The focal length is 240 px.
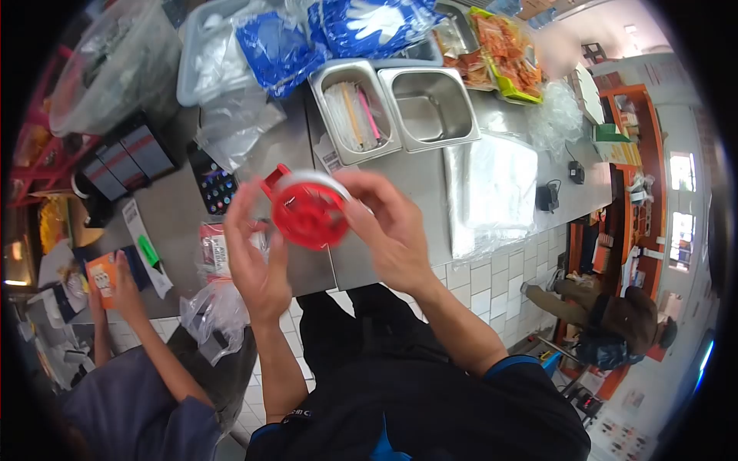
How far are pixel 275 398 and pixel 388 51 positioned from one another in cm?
61.6

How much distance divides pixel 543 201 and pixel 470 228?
30.7 centimetres

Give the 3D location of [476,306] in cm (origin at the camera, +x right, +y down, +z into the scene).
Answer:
(79.4, 48.3, 150.0)

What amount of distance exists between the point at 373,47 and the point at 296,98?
22.0cm

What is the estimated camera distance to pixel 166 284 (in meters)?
0.37

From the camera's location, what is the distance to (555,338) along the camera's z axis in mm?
1801

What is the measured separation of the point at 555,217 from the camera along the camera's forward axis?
0.59 meters

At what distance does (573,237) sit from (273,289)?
2310 millimetres

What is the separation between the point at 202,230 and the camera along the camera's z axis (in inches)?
12.79

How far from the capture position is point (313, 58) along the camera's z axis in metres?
0.29

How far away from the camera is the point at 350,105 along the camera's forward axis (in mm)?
371

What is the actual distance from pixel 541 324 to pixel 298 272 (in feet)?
7.37

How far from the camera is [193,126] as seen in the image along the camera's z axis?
33.4 centimetres

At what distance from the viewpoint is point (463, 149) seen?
0.47 m

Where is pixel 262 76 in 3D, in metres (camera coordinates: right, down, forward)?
(-0.155, -0.244, 0.271)

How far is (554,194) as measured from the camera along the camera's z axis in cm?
52.6

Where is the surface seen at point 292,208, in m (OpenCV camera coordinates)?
(-0.067, -0.027, 0.210)
